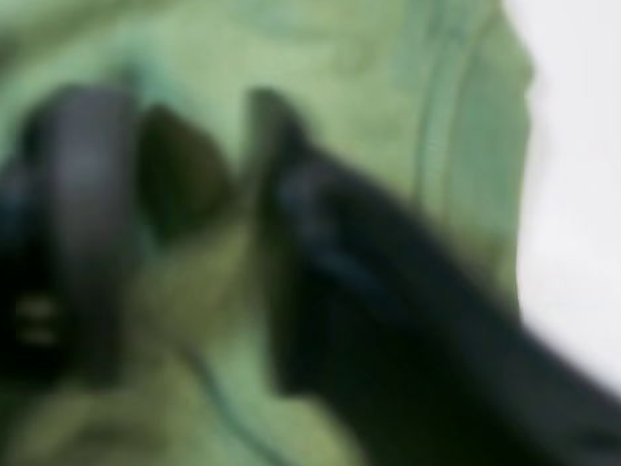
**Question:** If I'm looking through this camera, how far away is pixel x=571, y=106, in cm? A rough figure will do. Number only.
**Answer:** 21

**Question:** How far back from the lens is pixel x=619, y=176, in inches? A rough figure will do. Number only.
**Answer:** 8

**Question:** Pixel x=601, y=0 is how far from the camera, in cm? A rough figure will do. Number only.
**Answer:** 22

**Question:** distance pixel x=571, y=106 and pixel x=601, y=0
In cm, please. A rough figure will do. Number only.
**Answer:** 3

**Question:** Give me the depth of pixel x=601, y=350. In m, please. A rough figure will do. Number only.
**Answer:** 0.21

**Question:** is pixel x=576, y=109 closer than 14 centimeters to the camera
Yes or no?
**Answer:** no

